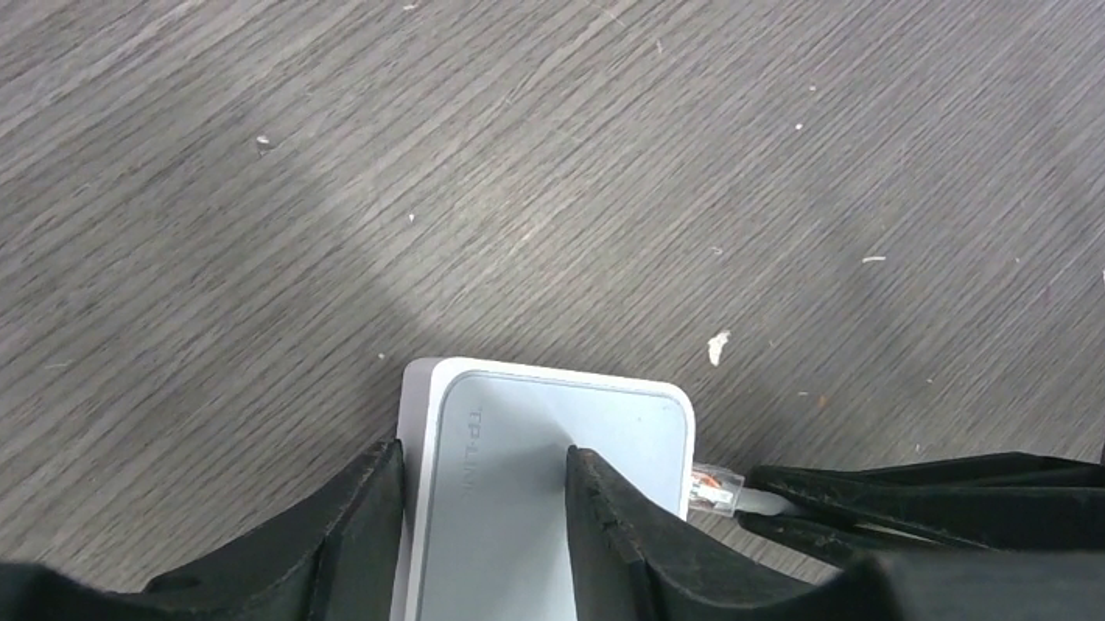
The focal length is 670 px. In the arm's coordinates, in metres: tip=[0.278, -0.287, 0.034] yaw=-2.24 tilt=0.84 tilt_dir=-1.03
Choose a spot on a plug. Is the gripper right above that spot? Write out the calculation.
Plug: at (716, 491)
Spot straight below the gripper: (481, 458)
Gap right in the image ≈ 0.073 m
Gap up in the image ≈ -0.018 m
Image right, in the arm's axes = (cos(yaw), sin(yaw)) = (cos(-2.24), sin(-2.24)) = (-0.620, -0.784)
Image up, in the arm's axes = (-sin(yaw), cos(yaw)) = (0.784, -0.620)
Move = gap right · image right + gap up · image up = 0.073 · (-0.620, -0.784) + (-0.018) · (0.784, -0.620) = (-0.059, -0.046) m
Goal = tip + move = (0.278, -0.287) + (-0.059, -0.046) = (0.219, -0.333) m
Distance to move = √((-0.059)² + (-0.046)²) = 0.075 m
Lined up (within 0.02 m)? 0.075 ≥ 0.02, so no
